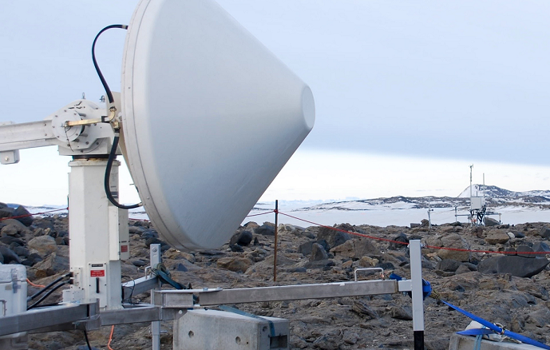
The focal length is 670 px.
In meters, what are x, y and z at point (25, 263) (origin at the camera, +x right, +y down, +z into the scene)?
(-4.59, 1.63, 12.49)

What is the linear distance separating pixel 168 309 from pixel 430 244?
41.6 ft

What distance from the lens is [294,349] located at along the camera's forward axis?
23.2 feet

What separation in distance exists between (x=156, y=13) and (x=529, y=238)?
17.2 m

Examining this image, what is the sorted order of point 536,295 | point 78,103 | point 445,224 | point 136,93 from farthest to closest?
point 445,224 > point 536,295 > point 78,103 > point 136,93

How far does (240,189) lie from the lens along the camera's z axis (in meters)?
4.82

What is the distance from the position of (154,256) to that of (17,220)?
12610 mm

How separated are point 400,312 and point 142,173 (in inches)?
210

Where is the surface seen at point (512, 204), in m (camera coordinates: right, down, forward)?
(26.41, 3.33, 73.24)

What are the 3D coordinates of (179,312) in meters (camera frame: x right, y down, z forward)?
(-0.70, 1.00, 4.90)

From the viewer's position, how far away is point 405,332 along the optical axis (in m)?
7.82

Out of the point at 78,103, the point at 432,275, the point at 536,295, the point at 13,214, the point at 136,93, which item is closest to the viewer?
the point at 136,93

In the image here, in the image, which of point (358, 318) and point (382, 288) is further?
point (358, 318)

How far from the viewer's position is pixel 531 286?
11007 millimetres

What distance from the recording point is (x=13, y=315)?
408 centimetres

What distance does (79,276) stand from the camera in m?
4.72

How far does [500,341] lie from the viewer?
5298mm

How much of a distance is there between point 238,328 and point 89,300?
2.01m

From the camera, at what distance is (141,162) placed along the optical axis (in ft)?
13.2

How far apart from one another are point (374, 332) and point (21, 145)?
471cm

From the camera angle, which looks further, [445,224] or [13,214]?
[445,224]

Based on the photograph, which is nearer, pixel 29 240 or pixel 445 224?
pixel 29 240

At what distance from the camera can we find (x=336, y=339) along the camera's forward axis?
7.33 metres
